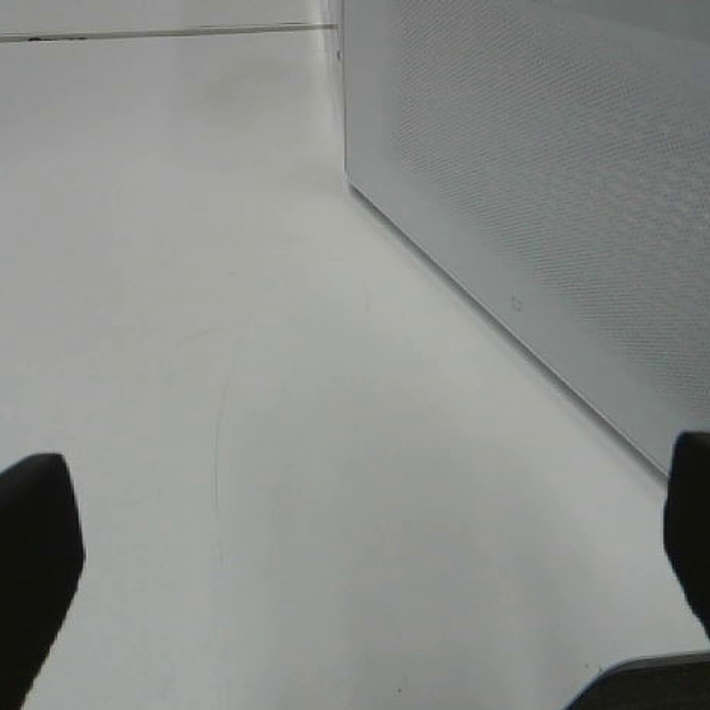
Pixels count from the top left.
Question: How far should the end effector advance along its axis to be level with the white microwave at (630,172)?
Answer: About 217 mm.

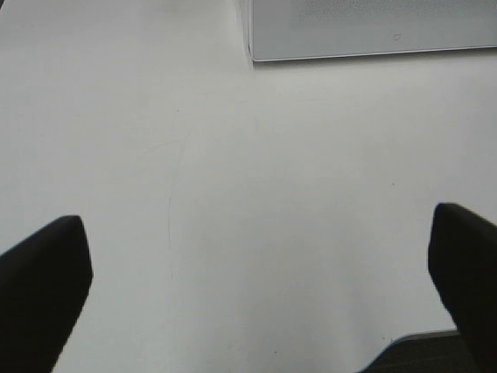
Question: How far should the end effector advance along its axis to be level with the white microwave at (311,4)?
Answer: About 392 mm.

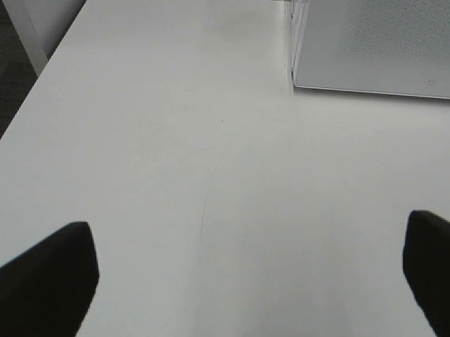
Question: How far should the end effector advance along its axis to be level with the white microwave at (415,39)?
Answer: About 392 mm.

